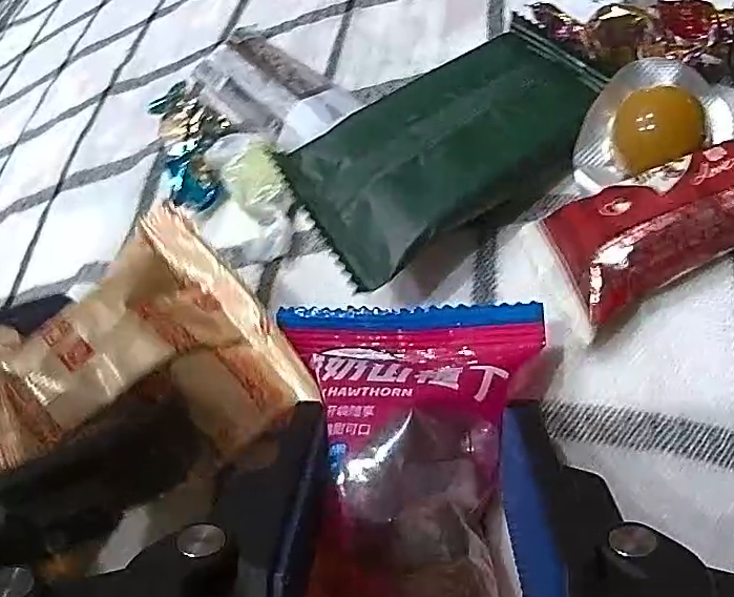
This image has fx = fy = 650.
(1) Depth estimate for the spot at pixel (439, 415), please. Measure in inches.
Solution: 4.5
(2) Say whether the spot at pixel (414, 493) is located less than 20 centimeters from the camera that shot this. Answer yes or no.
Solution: yes
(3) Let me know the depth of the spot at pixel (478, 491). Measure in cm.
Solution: 11.2
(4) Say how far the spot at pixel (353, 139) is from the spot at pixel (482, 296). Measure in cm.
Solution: 5.3
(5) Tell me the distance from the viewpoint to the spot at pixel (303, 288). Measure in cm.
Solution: 17.0
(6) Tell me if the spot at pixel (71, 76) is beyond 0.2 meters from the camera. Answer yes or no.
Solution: yes
